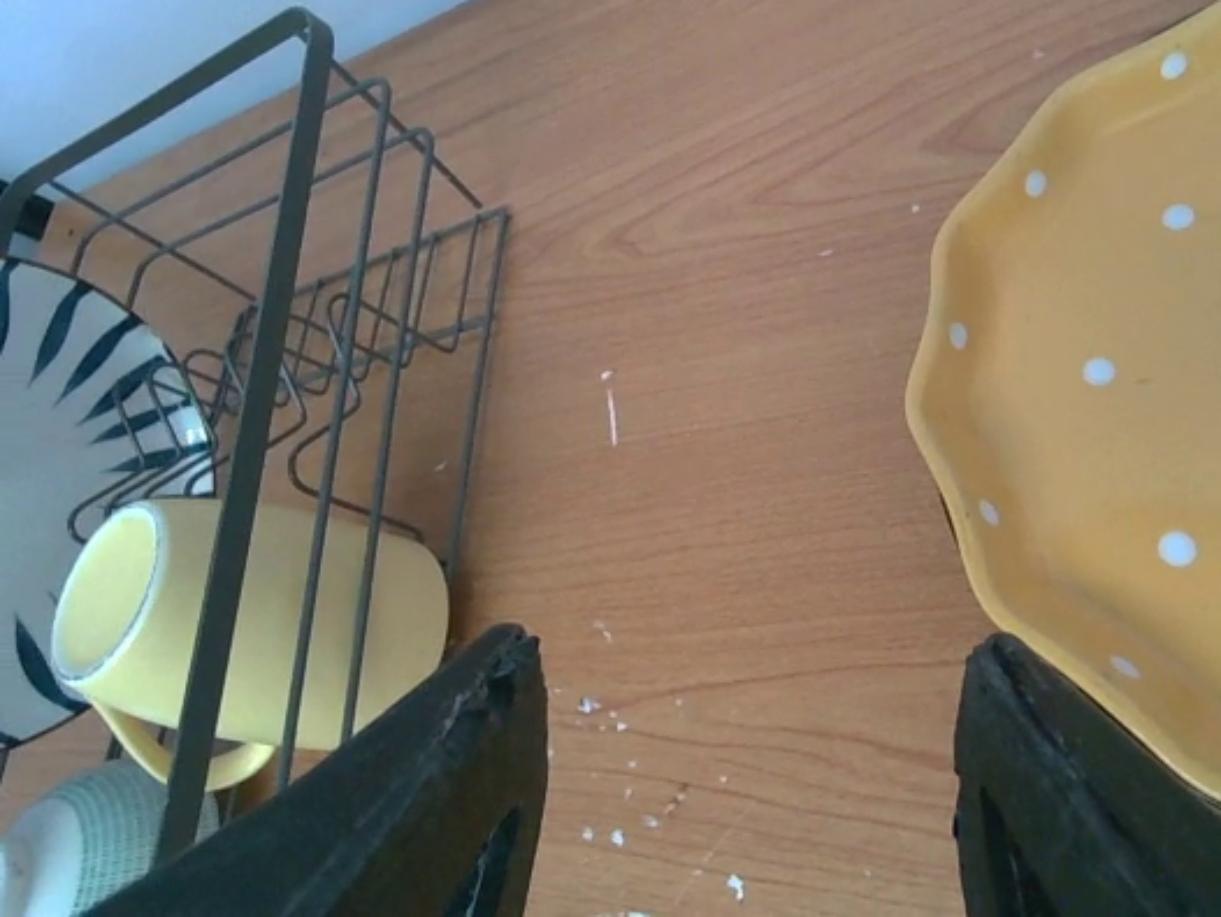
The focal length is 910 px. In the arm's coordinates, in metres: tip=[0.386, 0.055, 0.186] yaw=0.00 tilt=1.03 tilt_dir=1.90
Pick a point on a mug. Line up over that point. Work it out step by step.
Mug: at (135, 586)
Where the gripper would land: (1086, 746)
Gap right in the picture ≈ -0.254 m
Gap up in the picture ≈ 0.047 m
Picture right, in the arm's axes = (cos(yaw), sin(yaw)) = (cos(0.00), sin(0.00)) = (1.000, 0.000)
Picture up, in the arm's axes = (-sin(yaw), cos(yaw)) = (0.000, 1.000)
Move = gap right × picture right + gap up × picture up = -0.254 × (1.000, 0.000) + 0.047 × (0.000, 1.000) = (-0.254, 0.047) m
Target = tip + move = (0.386, 0.055) + (-0.254, 0.047) = (0.132, 0.102) m
Distance to move = √((-0.254)² + 0.047²) = 0.258 m
Lined up already (within 0.02 m)? 0.258 ≥ 0.02, so no
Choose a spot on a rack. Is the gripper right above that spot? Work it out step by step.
Rack: at (379, 312)
Where the gripper would land: (1086, 746)
Gap right in the picture ≈ -0.299 m
Gap up in the picture ≈ 0.204 m
Picture right, in the arm's axes = (cos(yaw), sin(yaw)) = (cos(0.00), sin(0.00)) = (1.000, 0.000)
Picture up, in the arm's axes = (-sin(yaw), cos(yaw)) = (0.000, 1.000)
Move = gap right × picture right + gap up × picture up = -0.299 × (1.000, 0.000) + 0.204 × (0.000, 1.000) = (-0.299, 0.204) m
Target = tip + move = (0.386, 0.055) + (-0.299, 0.204) = (0.087, 0.259) m
Distance to move = √((-0.299)² + 0.204²) = 0.362 m
Lined up (within 0.02 m)? 0.362 ≥ 0.02, so no
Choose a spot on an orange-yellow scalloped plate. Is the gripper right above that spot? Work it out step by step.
Orange-yellow scalloped plate: at (1198, 377)
Where the gripper would land: (1086, 746)
Gap right in the picture ≈ 0.047 m
Gap up in the picture ≈ 0.075 m
Picture right, in the arm's axes = (cos(yaw), sin(yaw)) = (cos(0.00), sin(0.00)) = (1.000, 0.000)
Picture up, in the arm's axes = (-sin(yaw), cos(yaw)) = (0.000, 1.000)
Move = gap right × picture right + gap up × picture up = 0.047 × (1.000, 0.000) + 0.075 × (0.000, 1.000) = (0.047, 0.075) m
Target = tip + move = (0.386, 0.055) + (0.047, 0.075) = (0.433, 0.130) m
Distance to move = √(0.047² + 0.075²) = 0.089 m
Lined up (within 0.02 m)? 0.089 ≥ 0.02, so no
